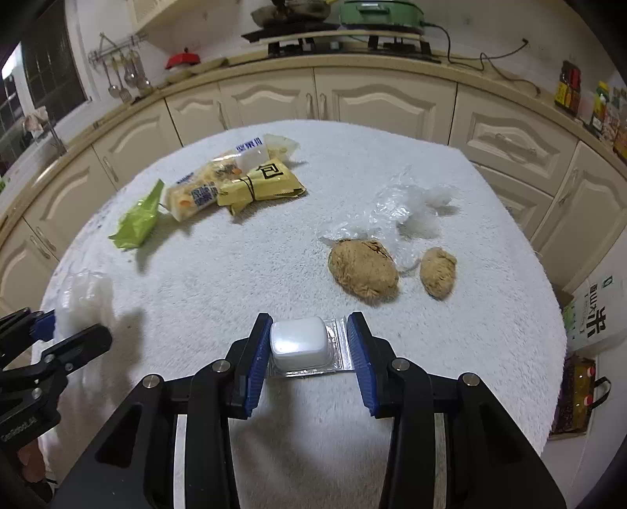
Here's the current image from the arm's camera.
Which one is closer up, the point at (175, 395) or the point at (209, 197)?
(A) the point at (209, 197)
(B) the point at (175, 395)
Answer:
B
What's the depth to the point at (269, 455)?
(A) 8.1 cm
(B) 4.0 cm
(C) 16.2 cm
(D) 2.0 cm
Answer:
A
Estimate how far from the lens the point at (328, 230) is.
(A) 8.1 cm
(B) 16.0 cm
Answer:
B
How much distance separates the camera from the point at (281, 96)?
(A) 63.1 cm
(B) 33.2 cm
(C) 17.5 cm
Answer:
A
